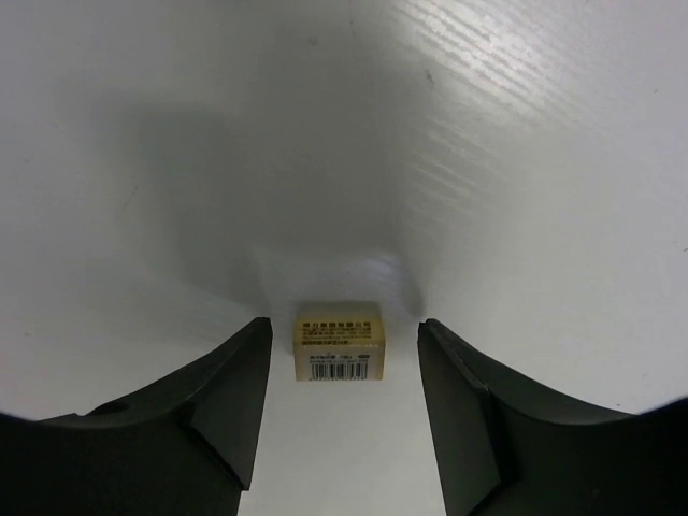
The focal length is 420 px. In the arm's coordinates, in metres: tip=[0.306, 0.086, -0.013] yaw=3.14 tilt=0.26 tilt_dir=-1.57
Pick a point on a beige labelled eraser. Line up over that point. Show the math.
Beige labelled eraser: at (338, 335)
Spot straight below the gripper: (343, 324)
Offset right in the picture ≈ -0.002 m
Offset up in the picture ≈ -0.001 m
Picture right, in the arm's axes = (cos(yaw), sin(yaw)) = (cos(3.14), sin(3.14)) = (-1.000, 0.002)
Picture up, in the arm's axes = (-sin(yaw), cos(yaw)) = (-0.002, -1.000)
Move = offset right * picture right + offset up * picture up = -0.002 * (-1.000, 0.002) + (-0.001) * (-0.002, -1.000) = (0.002, 0.001) m
Target = tip + move = (0.306, 0.086) + (0.002, 0.001) = (0.308, 0.087) m
Length of the move = sqrt(0.002^2 + 0.001^2) = 0.002 m
Lined up before moving (within 0.02 m)? 0.002 < 0.02, so yes
